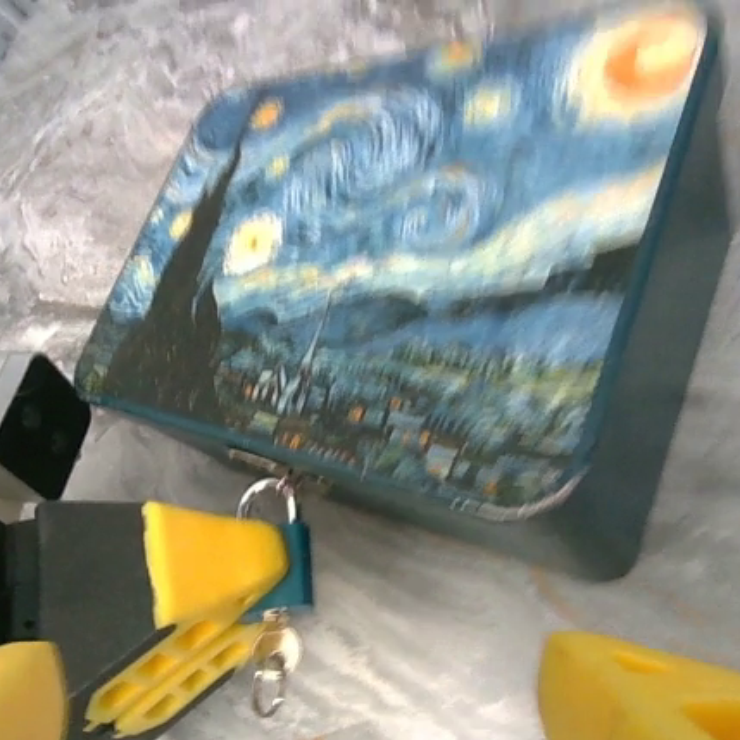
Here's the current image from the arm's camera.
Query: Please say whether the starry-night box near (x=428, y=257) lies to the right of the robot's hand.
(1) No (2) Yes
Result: (2) Yes
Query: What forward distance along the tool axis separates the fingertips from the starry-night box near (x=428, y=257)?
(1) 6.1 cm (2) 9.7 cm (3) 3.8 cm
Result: (2) 9.7 cm
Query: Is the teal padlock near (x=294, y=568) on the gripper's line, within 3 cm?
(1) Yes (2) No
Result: (2) No
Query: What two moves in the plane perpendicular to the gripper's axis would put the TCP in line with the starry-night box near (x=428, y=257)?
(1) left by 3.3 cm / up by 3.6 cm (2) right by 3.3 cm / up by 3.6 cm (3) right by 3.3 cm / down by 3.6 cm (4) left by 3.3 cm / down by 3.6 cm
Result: (2) right by 3.3 cm / up by 3.6 cm
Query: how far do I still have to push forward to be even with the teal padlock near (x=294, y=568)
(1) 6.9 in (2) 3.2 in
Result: (2) 3.2 in
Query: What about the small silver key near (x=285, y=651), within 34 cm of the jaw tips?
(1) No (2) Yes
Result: (2) Yes
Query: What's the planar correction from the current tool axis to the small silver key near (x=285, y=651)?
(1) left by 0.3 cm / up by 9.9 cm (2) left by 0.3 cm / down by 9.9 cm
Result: (2) left by 0.3 cm / down by 9.9 cm
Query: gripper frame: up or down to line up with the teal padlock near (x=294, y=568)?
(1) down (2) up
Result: (1) down
